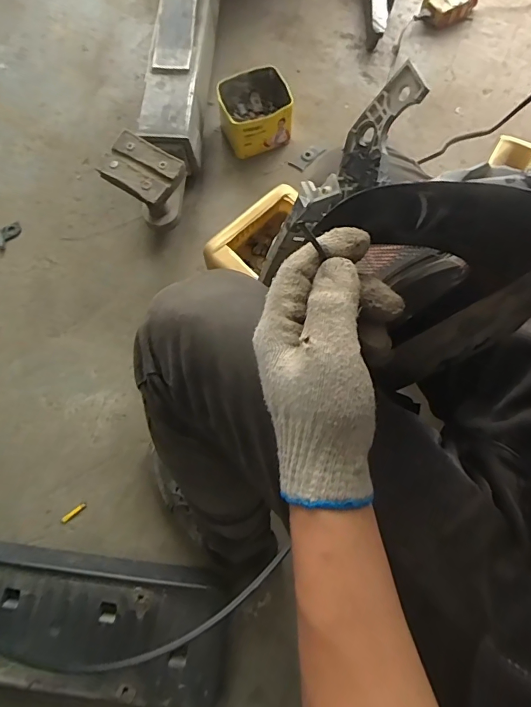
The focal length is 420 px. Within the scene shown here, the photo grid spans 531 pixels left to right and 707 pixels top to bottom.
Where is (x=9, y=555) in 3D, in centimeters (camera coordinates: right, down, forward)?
(-38.4, 29.9, 65.3)

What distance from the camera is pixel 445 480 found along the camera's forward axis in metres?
0.313

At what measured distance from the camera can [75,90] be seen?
88.7 cm

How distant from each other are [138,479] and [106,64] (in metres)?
0.894

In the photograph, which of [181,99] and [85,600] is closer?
[85,600]

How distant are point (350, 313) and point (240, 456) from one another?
5.85 inches

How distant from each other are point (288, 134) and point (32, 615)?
925 mm

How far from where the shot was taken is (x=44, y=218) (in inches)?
32.19

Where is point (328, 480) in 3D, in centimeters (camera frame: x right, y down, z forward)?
(3.3, 6.6, 23.1)

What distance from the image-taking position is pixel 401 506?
0.307 metres

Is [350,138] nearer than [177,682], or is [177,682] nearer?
[350,138]

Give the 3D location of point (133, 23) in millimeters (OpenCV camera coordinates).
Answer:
(-317, -797, 957)

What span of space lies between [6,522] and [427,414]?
66.7cm

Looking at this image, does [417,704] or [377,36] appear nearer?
[417,704]

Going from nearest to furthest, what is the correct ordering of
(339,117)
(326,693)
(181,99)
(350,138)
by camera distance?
(326,693)
(350,138)
(181,99)
(339,117)

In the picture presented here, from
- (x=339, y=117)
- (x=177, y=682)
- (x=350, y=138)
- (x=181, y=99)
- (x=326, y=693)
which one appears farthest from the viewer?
(x=339, y=117)

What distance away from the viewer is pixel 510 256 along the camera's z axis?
0.677 ft

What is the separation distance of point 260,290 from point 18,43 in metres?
1.078

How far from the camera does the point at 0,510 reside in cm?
69.8

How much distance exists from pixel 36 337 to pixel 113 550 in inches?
15.41

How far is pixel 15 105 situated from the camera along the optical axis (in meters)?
0.872

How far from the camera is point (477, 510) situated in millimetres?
307

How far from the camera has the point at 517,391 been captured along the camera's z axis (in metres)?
0.331
